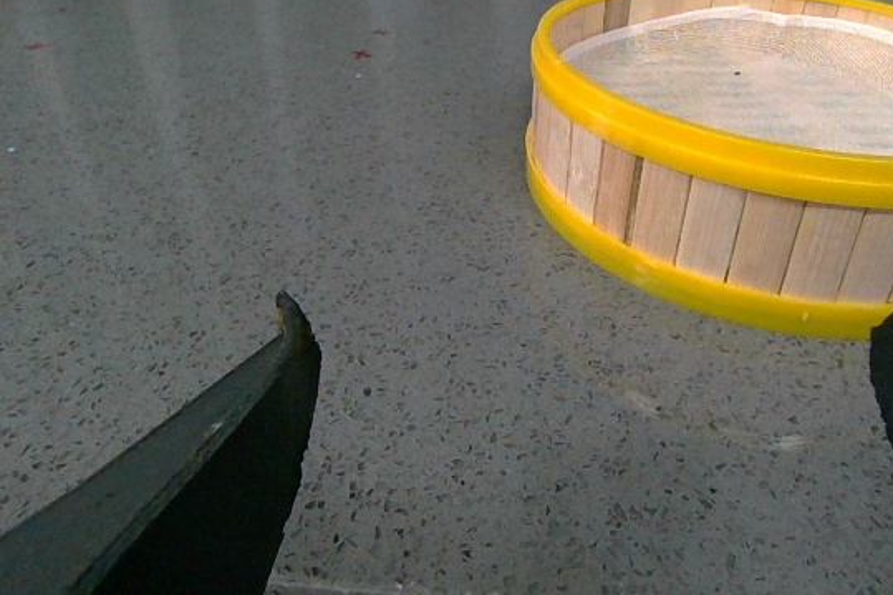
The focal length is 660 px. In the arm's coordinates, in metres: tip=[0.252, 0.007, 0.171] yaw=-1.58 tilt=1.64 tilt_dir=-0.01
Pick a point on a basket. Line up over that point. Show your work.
Basket: pixel (779, 164)
Going straight down, the gripper lands: below the image
Gap right in the image ~ 0.065 m
Gap up in the image ~ 0.100 m
Image right, in the arm's axes = (cos(yaw), sin(yaw)) = (cos(-1.58), sin(-1.58)) = (-0.009, -1.000)
Image up, in the arm's axes = (-sin(yaw), cos(yaw)) = (1.000, -0.009)
Move = gap right * image right + gap up * image up = 0.065 * (-0.009, -1.000) + 0.100 * (1.000, -0.009) = (0.099, -0.066) m
Goal = tip + move = (0.252, 0.007) + (0.099, -0.066) = (0.351, -0.059) m
Length of the move = sqrt(0.099**2 + (-0.066)**2) = 0.119 m
Lined up before moving (within 0.02 m)? 0.119 >= 0.02, so no
